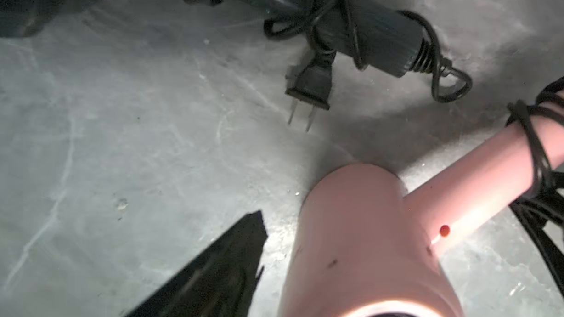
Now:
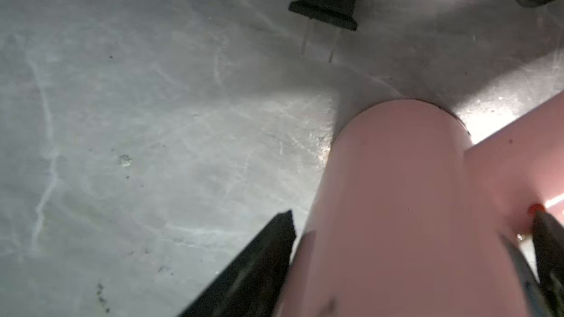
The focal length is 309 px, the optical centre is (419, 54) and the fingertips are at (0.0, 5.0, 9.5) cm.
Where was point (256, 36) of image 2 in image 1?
[254, 109]
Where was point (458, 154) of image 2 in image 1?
[399, 199]
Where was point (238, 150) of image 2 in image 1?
[220, 198]
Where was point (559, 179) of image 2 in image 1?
[457, 210]
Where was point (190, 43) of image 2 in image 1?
[203, 111]
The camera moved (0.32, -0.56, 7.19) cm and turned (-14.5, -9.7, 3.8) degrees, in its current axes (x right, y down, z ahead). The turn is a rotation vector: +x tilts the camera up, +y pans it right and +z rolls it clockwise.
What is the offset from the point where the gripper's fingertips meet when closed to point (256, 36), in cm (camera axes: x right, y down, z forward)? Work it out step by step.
Match in image 1: (254, 109)
Lens distortion: small
Corrected for the turn = (254, 109) rotated by (14.5, 9.7, -3.8) degrees = (319, 37)
Disparity in x = 319 - 256 = 63 px
Pixels from centre = 319 - 419 = -100 px
Depth = (focal length * move right - pixels from centre * move ahead) / disparity = (309 * 0.32 - (-100) * 7.19) / 63 = (98.88 - (-719)) / 63 = 817.88 / 63 = 13.0 cm
Right of the camera = (x - centre x) * depth / focal length = (256 - 419) * 13.0 / 309 = -6.9 cm
Down from the camera = (y - centre y) * depth / focal length = (36 - 54) * 13.0 / 309 = -0.8 cm
From the fingertips = (right, down, depth) - fingertips = (-6.9, -0.8, 13.0) - (0.0, 5.0, 9.5) = (-6.9, -5.8, 3.5) cm
Between the fingers? no
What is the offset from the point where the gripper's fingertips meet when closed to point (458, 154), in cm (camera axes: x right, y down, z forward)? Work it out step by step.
Match in image 1: (399, 199)
Lens distortion: small, but non-square pixels can throw off triangulation
Depth by eye: about 11.3 cm
Right of the camera: about 1.4 cm
Down from the camera: about 3.4 cm
From the fingertips = (right, down, depth) - fingertips = (1.4, 3.4, 11.3) - (0.0, 5.0, 9.5) = (1.4, -1.6, 1.8) cm
Between the fingers? no
